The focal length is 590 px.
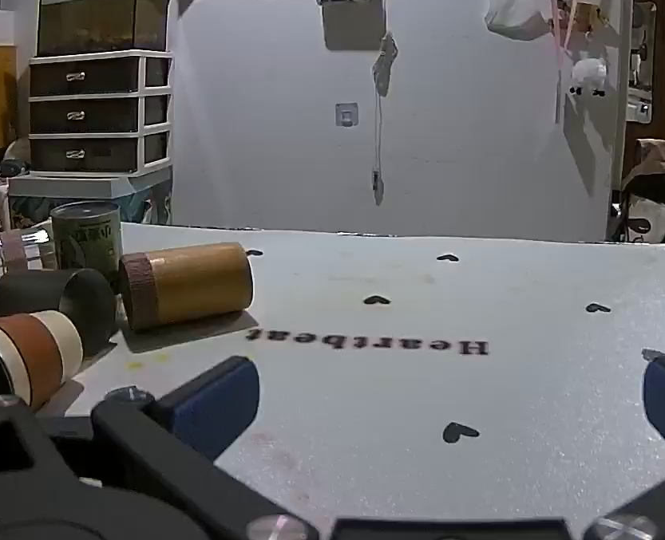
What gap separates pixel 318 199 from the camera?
1.52 meters

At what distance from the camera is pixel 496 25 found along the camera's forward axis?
1.30 metres

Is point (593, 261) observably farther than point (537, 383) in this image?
Yes

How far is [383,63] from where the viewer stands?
1387mm

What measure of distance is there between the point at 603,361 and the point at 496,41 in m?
1.06

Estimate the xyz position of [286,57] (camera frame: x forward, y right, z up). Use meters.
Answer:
(1.426, -0.127, 0.526)

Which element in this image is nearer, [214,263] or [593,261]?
[214,263]

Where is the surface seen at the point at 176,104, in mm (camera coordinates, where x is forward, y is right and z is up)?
(1514, -431, 426)

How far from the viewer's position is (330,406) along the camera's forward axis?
44.3 cm

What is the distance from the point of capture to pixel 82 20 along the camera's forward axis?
130.4cm

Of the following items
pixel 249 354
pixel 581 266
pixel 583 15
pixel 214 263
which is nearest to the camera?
pixel 249 354

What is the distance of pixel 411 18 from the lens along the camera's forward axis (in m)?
1.34

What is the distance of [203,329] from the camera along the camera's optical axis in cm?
57.7

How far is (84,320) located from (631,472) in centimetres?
45.5

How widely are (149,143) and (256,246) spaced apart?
739mm

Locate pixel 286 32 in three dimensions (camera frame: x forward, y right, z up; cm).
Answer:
(140.4, -13.0, 58.6)

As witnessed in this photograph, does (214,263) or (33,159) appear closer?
(214,263)

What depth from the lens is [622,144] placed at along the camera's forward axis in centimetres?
133.0

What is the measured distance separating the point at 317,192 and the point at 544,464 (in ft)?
3.98

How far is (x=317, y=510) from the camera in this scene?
33.1 cm

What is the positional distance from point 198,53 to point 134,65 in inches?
9.02

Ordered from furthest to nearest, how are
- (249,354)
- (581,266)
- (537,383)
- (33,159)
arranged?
(33,159), (581,266), (249,354), (537,383)

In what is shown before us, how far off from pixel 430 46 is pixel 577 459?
1.20 m
